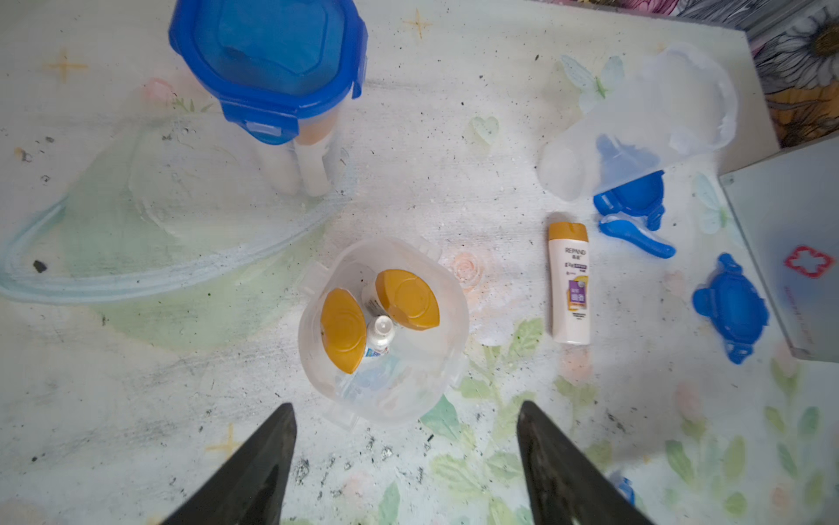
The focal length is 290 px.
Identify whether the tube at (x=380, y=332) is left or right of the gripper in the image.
left
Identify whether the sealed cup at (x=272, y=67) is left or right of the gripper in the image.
left
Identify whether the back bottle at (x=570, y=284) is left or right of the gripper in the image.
right
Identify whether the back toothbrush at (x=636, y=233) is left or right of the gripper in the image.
right
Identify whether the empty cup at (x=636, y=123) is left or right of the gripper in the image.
right
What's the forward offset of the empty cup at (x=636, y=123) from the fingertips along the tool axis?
7.3 in
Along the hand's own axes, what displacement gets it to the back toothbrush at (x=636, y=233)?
10.5 in right, 1.9 in down, 10.1 in forward
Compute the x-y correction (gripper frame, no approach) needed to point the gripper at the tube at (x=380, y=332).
0.7 in left, 1.1 in down
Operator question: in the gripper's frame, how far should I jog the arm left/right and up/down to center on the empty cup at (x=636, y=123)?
7.0 in right, 2.7 in up
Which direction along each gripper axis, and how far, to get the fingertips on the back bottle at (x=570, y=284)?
6.4 in right, 2.9 in down, 7.6 in forward
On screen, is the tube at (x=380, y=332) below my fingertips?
no
